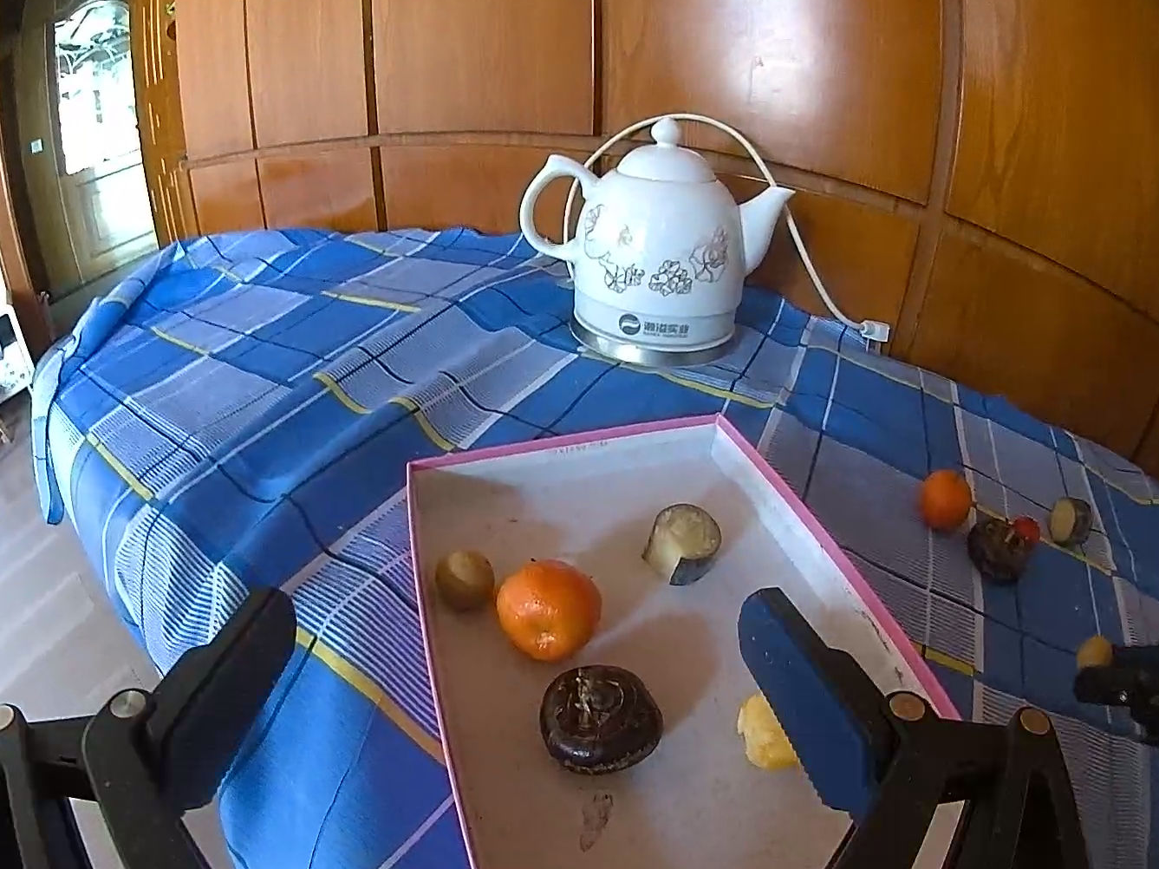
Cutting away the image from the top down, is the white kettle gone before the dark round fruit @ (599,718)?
yes
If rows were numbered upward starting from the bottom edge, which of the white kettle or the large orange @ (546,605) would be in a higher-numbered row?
the white kettle
